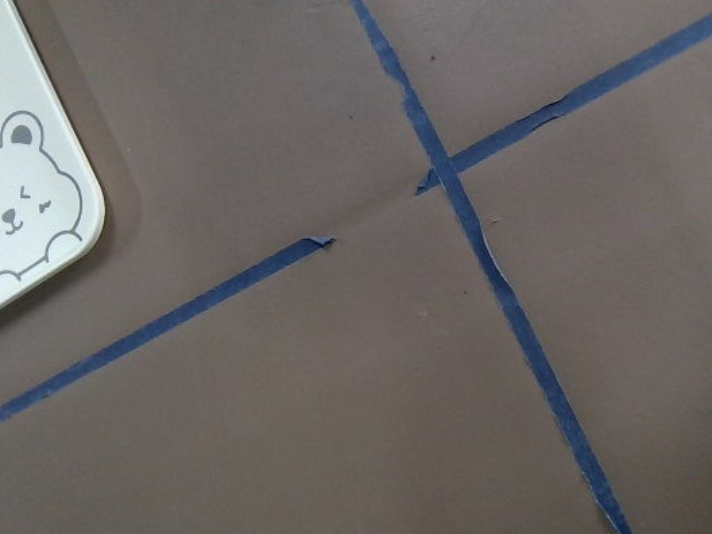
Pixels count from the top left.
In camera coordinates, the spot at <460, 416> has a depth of 13 in.
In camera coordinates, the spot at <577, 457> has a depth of 13 in.
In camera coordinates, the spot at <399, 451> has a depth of 14 in.
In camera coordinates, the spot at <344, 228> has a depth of 14 in.
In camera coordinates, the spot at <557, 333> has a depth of 13 in.
